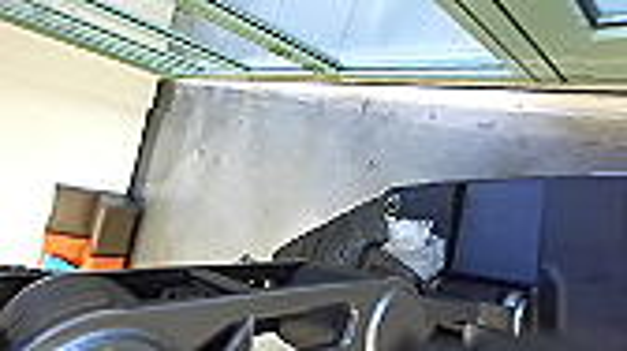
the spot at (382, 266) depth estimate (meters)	0.67
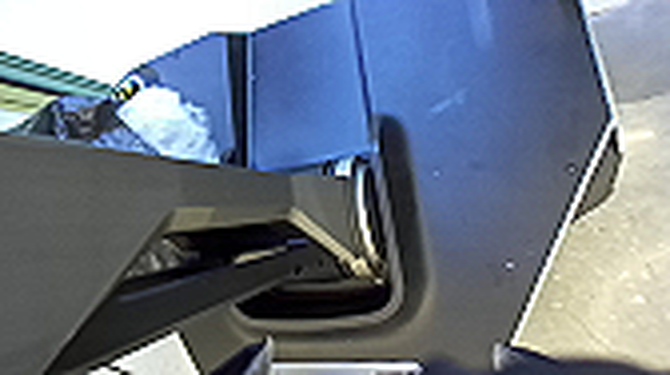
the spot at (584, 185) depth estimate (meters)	0.33
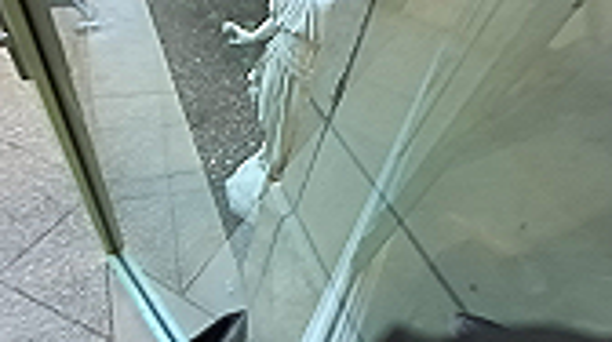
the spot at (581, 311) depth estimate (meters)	0.17
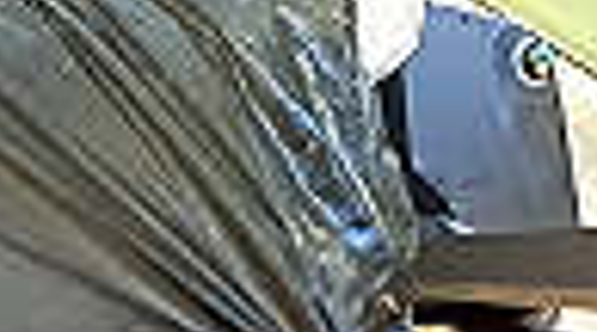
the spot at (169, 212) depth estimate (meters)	0.13
